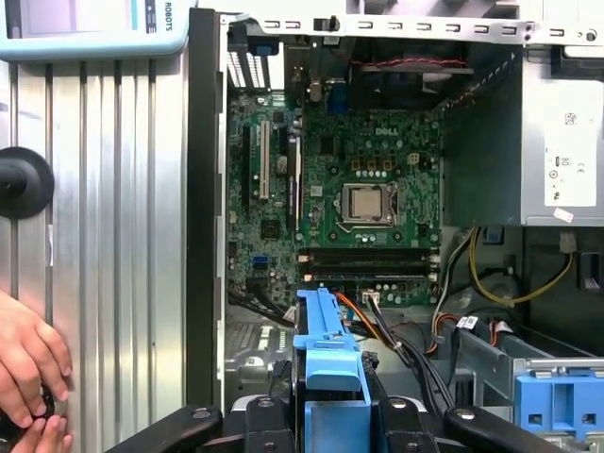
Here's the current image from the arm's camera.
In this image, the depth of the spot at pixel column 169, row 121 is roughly 0.439 m.
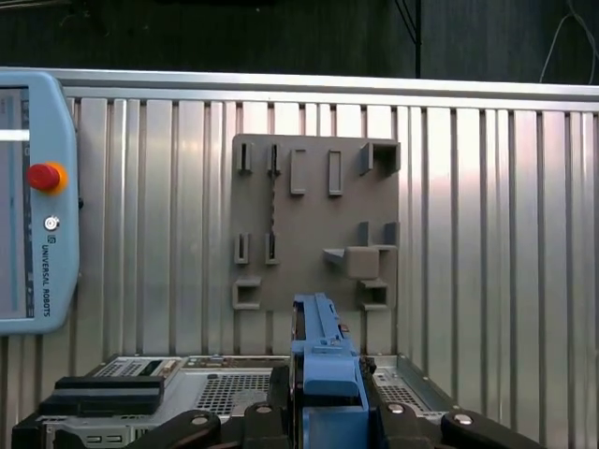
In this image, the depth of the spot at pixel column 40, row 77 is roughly 0.408 m.
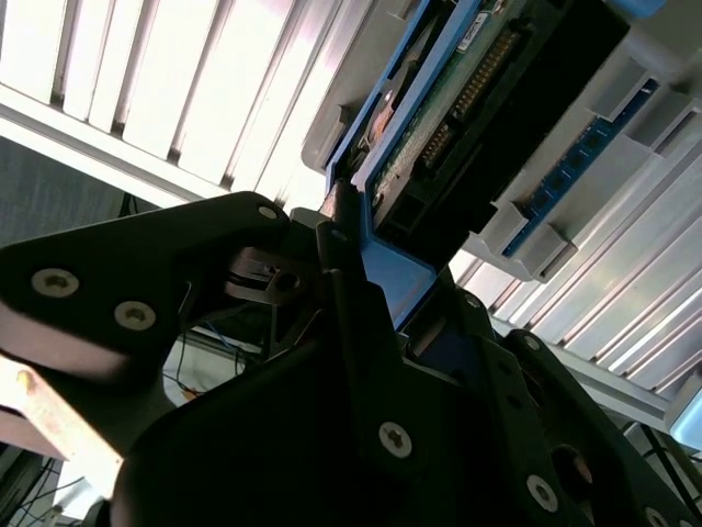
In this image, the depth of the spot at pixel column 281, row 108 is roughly 0.285 m.
